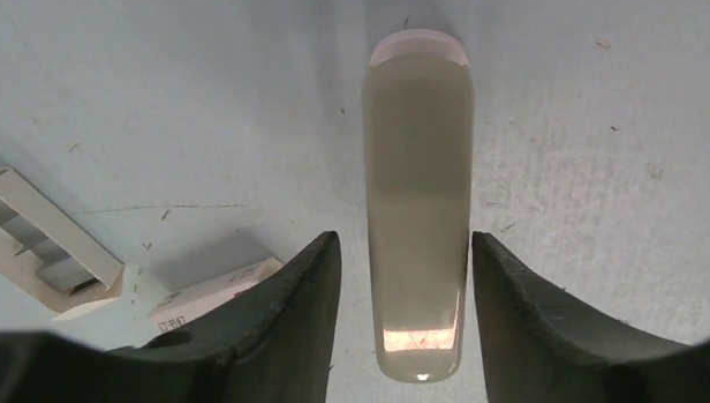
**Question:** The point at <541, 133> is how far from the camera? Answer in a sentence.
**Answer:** In this image, the depth of the point at <541, 133> is roughly 6.2 inches.

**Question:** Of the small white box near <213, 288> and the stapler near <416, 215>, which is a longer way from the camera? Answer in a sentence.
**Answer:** Looking at the small white box near <213, 288> and the stapler near <416, 215>, the one further back is the small white box.

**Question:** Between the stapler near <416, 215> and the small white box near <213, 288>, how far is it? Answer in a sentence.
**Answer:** Measured point to point, the small white box near <213, 288> and the stapler near <416, 215> are 4.0 inches apart.

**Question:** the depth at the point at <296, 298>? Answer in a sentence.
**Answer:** The point at <296, 298> has a depth from the camera of 3.8 inches.

